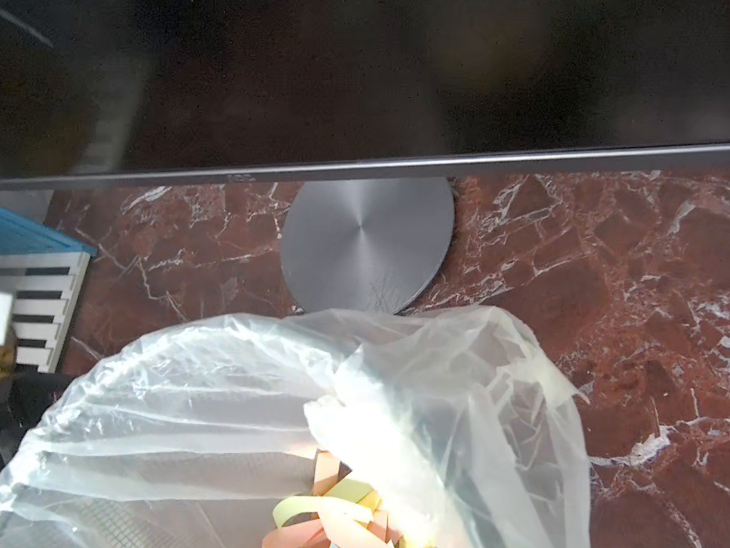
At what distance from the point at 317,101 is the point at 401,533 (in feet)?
0.891

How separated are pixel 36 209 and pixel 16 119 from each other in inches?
20.06

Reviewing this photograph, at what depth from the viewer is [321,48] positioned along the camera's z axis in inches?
8.63

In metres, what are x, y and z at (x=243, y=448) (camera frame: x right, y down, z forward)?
(-0.062, 0.086, 0.248)

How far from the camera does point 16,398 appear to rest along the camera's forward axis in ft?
1.171

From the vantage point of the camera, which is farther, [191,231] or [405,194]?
[191,231]

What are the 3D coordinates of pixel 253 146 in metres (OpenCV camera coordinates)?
(-0.066, -0.072, 0.308)

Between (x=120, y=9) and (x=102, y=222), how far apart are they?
0.555m

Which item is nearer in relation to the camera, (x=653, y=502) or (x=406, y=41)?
(x=406, y=41)

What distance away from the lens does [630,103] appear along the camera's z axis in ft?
0.668

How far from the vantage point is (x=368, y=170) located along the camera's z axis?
296 millimetres

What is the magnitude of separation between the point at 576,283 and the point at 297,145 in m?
0.254

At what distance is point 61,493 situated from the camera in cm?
21.4

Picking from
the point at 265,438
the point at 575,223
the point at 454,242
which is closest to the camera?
the point at 265,438

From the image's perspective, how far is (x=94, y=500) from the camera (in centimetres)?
22.4

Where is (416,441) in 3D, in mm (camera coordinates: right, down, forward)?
(15, 45, 130)

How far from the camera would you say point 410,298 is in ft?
1.446

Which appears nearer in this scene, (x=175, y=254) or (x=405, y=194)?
(x=405, y=194)

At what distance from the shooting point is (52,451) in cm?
20.3

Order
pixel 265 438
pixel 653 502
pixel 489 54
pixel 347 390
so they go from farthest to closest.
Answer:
pixel 653 502, pixel 265 438, pixel 489 54, pixel 347 390

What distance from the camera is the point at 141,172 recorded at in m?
0.374

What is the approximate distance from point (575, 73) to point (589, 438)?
262 millimetres

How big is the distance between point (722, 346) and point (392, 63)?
31.1 cm
